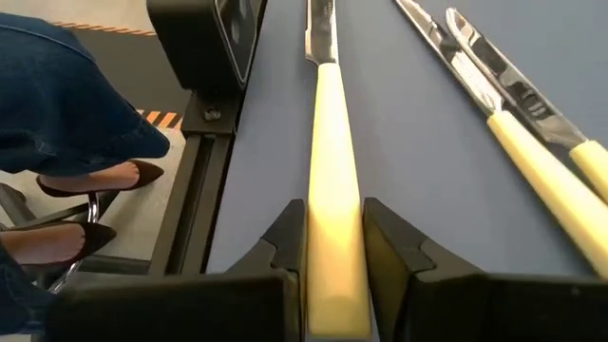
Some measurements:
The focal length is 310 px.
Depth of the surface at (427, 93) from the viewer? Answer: About 16.3 centimeters
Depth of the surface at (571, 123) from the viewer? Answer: About 14.1 centimeters
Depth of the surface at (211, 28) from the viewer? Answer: About 11.3 centimeters
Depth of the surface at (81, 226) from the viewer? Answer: About 73.5 centimeters
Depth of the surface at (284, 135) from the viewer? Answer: About 14.9 centimeters
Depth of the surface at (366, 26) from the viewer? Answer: About 19.2 centimeters
